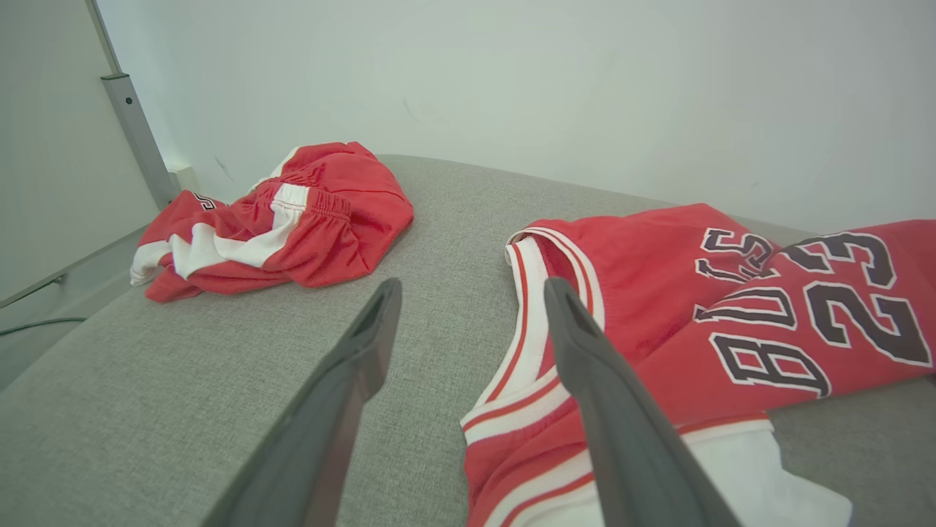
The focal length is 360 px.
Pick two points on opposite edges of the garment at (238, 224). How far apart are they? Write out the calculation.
Actual size ≈ 22.3 cm
Endpoints: (143, 235), (411, 205)
Size in pixels = √((411 - 143)² + (235 - 205)²) = 270 px
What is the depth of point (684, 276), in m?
0.225
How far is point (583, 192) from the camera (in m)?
0.417
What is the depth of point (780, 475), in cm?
16.5
